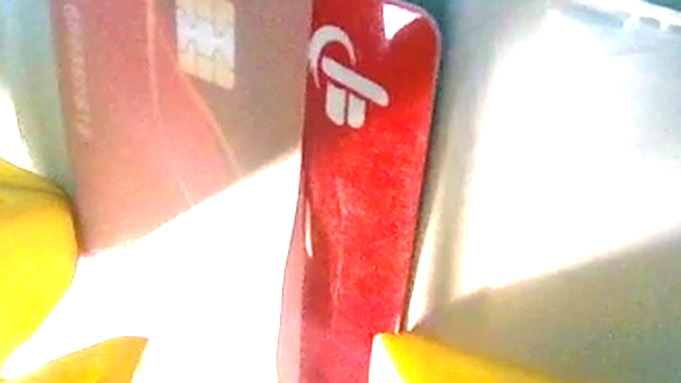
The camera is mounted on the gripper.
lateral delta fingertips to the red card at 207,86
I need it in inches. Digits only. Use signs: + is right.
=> -0.3
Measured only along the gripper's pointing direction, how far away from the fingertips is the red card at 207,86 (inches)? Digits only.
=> 0.8
